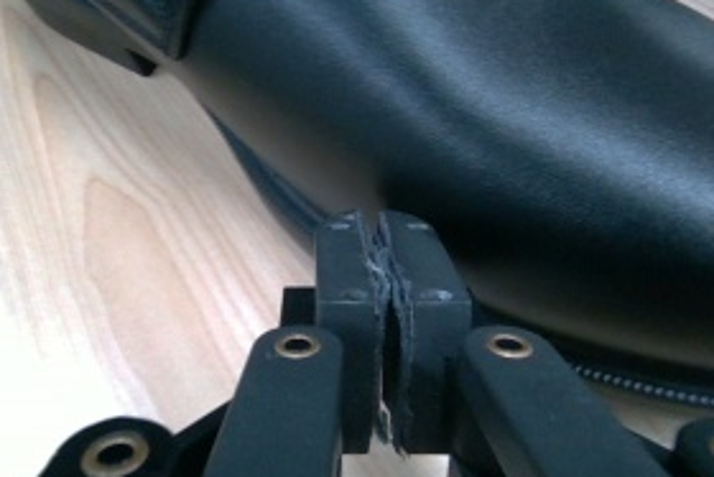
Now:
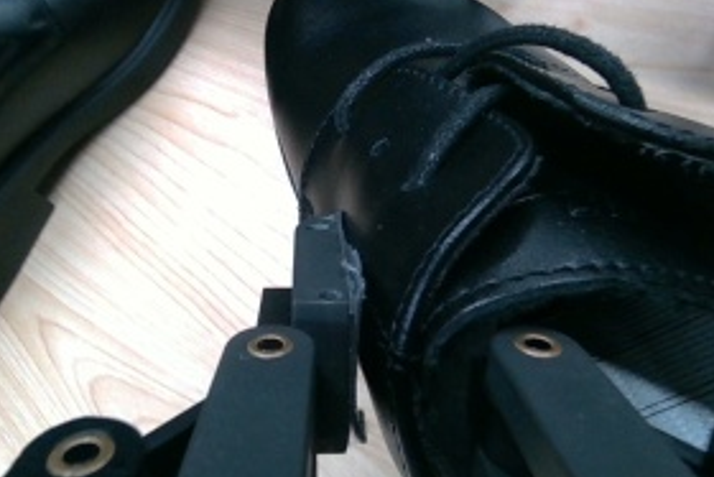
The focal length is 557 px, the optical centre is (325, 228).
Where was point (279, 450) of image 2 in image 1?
on the gripper
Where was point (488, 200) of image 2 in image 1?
moved
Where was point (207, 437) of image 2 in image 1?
on the gripper
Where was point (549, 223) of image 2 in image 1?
moved
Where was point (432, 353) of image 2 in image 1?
moved
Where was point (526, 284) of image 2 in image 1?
moved
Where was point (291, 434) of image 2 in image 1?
on the gripper
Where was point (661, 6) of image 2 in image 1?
out of view
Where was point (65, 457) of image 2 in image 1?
on the gripper
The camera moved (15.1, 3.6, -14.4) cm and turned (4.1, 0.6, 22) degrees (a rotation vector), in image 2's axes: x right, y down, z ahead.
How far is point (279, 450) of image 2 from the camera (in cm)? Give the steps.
Match in image 1: it moves with the camera, so can't triangulate
Depth by eye ~ 5.4 cm
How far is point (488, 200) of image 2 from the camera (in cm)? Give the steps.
Match in image 1: it moved, so can't triangulate
Depth by eye ~ 8.4 cm
